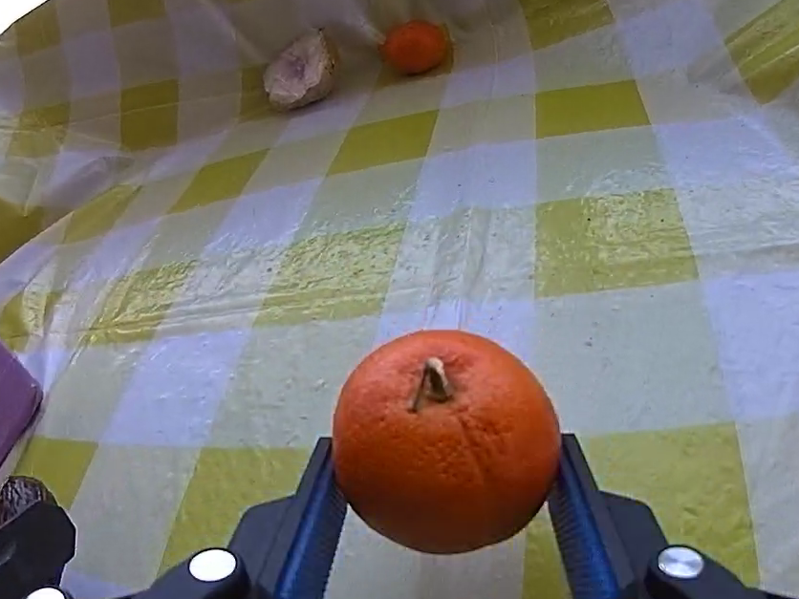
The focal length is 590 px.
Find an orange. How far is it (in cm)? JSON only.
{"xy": [443, 428], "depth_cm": 9.8}
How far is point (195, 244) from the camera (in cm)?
29.8
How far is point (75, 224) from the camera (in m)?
0.380
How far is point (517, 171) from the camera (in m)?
0.261
